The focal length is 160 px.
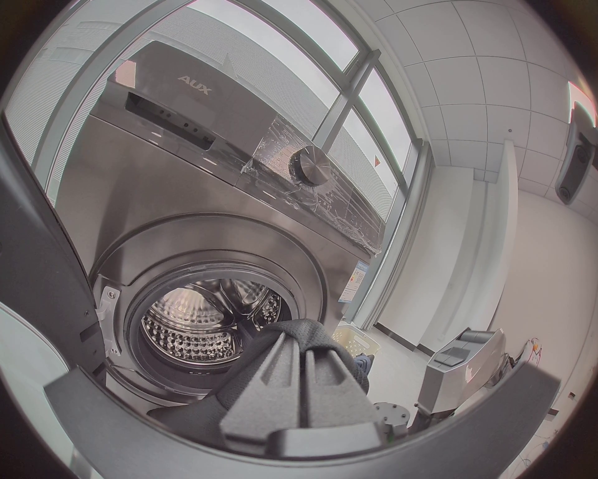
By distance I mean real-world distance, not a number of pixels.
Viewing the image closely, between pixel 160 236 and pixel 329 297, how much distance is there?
32.8 centimetres

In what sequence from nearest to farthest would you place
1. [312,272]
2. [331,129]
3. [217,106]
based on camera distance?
[217,106], [312,272], [331,129]

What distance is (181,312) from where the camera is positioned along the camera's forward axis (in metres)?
0.435

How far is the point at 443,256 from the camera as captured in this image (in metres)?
1.712

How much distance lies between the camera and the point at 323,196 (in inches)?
9.89

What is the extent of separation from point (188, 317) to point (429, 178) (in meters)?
3.024

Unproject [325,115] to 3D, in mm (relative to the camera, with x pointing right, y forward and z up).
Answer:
(212, 1091, 986)

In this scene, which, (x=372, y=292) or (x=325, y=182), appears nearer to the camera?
(x=325, y=182)

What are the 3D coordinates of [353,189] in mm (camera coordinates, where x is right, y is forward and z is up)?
(109, 301, 98)

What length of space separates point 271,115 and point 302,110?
3.634ft

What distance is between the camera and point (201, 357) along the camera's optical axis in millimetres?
322

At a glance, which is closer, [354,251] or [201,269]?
[201,269]

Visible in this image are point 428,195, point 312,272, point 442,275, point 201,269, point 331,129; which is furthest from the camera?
point 428,195

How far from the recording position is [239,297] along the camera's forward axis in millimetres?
558

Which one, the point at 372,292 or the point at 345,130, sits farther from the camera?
the point at 372,292

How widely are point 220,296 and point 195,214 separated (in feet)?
1.407

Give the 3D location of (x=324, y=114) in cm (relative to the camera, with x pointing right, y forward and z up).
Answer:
(20.4, 108.3, 99.2)

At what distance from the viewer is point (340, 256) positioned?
32.4cm

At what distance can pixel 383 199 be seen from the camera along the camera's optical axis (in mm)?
1773

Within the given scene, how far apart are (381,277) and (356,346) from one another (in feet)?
4.026

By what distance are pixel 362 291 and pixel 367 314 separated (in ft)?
0.970

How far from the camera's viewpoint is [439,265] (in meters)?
1.713

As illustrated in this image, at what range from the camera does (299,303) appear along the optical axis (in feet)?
0.998
